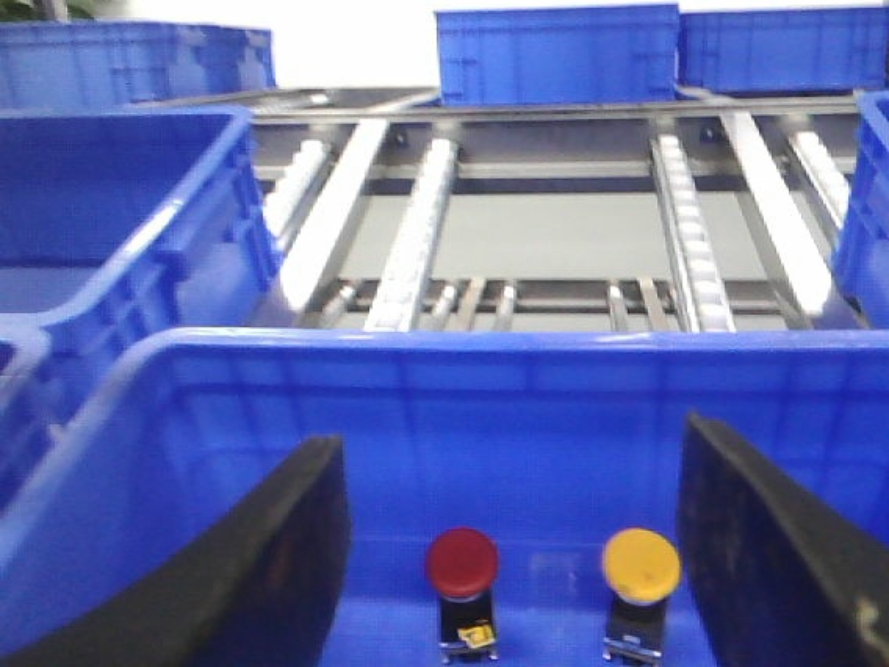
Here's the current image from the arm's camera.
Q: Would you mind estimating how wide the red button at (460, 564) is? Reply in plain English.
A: Around 3.7 cm, I'd say.
